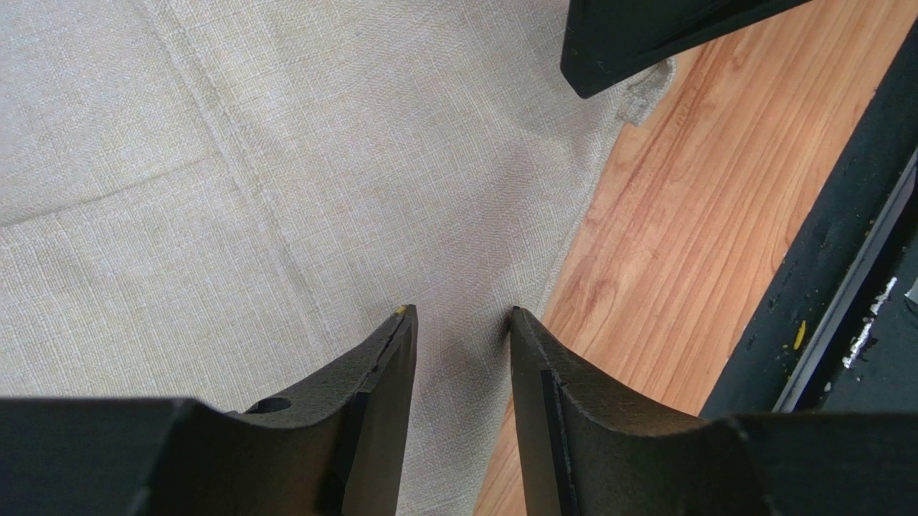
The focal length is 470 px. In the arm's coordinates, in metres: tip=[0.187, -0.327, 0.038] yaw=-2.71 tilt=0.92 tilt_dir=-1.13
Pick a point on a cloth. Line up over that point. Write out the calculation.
Cloth: at (295, 165)
Where the gripper would land: (464, 315)
Error right in the picture ≈ -0.065 m
Error up in the picture ≈ 0.057 m
Picture right, in the arm's axes = (cos(yaw), sin(yaw)) = (cos(-2.71), sin(-2.71)) = (-0.908, -0.418)
Picture up, in the arm's axes = (-sin(yaw), cos(yaw)) = (0.418, -0.908)
Move = error right × picture right + error up × picture up = -0.065 × (-0.908, -0.418) + 0.057 × (0.418, -0.908) = (0.083, -0.025) m
Target = tip + move = (0.187, -0.327) + (0.083, -0.025) = (0.270, -0.352) m
Distance to move = √(0.083² + (-0.025)²) = 0.087 m
Lined up before the move (within 0.02 m)? 0.087 ≥ 0.02, so no
